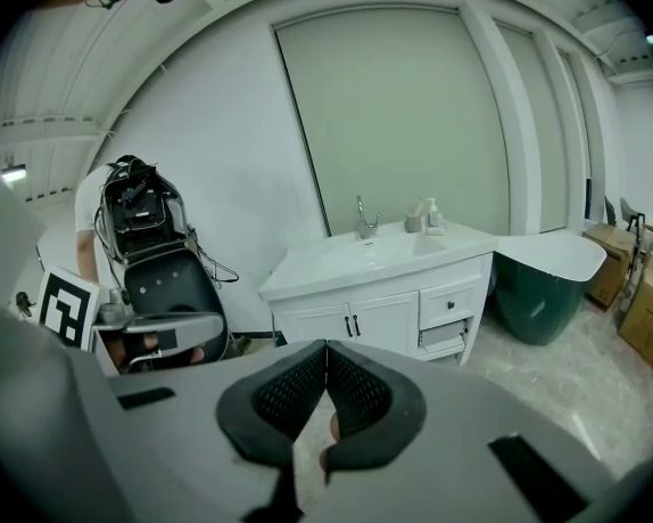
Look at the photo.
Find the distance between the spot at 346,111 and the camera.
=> 90.4 centimetres
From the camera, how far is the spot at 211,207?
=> 109.6 centimetres
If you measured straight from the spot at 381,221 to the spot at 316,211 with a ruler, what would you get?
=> 45.8 centimetres
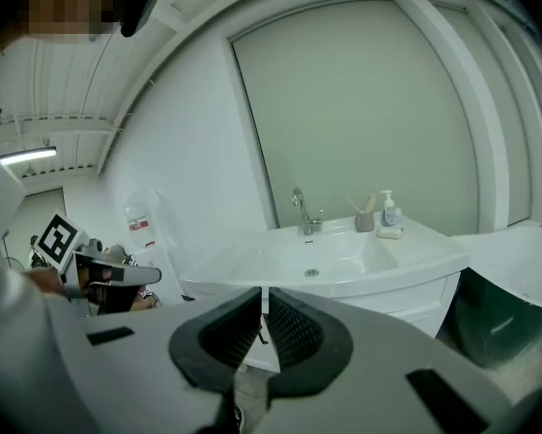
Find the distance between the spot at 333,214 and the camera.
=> 88.7 centimetres
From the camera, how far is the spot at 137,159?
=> 137.8 centimetres
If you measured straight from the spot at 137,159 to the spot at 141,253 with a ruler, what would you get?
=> 121.4 centimetres
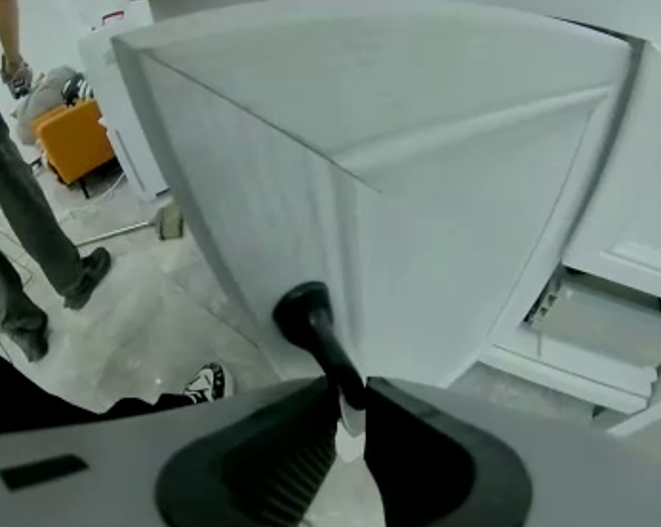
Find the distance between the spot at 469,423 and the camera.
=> 7.0 centimetres
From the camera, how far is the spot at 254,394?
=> 9.2 centimetres
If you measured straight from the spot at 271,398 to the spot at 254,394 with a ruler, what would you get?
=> 0.7 centimetres
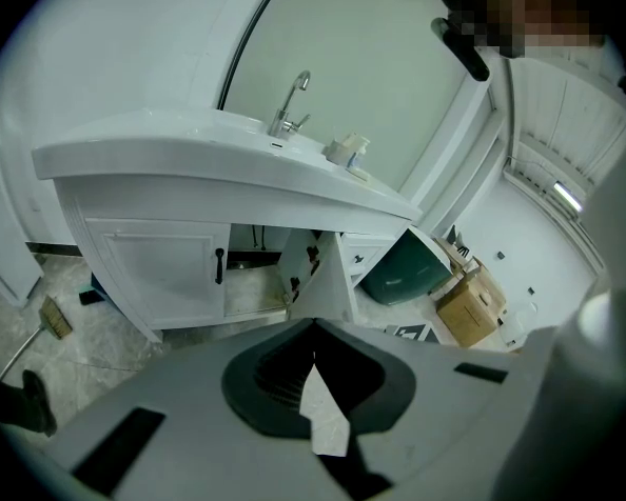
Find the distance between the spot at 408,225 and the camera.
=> 59.8 centimetres
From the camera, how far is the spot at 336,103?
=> 64.7 centimetres
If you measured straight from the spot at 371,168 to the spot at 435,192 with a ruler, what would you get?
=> 137.9 centimetres
